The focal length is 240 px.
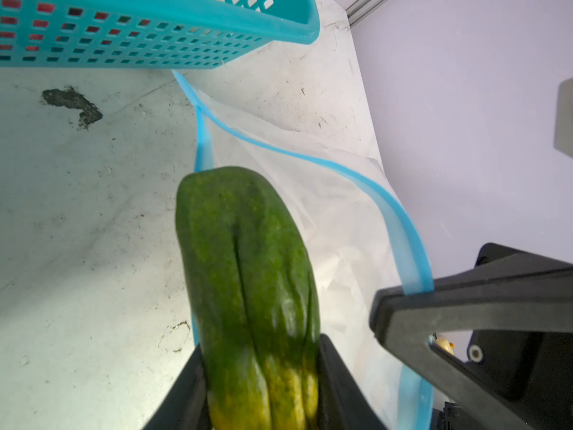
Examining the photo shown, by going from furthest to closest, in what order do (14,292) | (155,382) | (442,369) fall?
(155,382) > (14,292) > (442,369)

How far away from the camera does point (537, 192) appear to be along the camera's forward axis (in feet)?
1.685

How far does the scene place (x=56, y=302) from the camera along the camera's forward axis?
13.1cm

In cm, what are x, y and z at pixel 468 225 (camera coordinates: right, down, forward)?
(40.9, 2.2, 58.3)

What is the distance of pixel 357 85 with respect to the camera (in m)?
0.559

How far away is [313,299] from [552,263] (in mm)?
103

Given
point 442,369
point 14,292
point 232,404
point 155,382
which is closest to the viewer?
point 232,404

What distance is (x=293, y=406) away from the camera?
6.7 centimetres

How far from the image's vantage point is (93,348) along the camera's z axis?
0.462 feet

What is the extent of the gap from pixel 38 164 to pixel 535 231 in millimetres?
757

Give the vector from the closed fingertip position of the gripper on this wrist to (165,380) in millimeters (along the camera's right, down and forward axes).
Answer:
(-79, 62, 75)

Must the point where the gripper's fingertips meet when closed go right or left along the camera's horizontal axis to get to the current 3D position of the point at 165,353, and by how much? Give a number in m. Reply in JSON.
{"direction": "left", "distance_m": 0.081}

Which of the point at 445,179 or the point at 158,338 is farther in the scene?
the point at 445,179

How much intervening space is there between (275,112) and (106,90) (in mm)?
194

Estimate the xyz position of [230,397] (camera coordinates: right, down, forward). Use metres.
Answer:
(-0.015, 0.045, 0.063)

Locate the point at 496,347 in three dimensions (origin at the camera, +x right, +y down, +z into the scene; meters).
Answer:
(0.088, 0.052, 0.110)

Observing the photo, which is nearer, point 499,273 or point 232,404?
point 232,404

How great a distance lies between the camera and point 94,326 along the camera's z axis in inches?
5.62

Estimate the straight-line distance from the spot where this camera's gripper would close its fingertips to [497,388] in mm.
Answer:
94

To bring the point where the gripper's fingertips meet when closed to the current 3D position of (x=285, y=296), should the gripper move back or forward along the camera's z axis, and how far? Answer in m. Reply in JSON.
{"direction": "back", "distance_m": 0.021}

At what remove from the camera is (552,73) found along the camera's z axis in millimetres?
470

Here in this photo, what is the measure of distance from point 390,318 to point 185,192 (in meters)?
0.083

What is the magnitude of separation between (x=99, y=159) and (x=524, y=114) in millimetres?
691

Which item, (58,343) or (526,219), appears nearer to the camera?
(58,343)

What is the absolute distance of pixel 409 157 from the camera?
0.619m

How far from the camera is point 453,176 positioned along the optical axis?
22.81 inches

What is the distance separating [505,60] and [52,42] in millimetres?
689
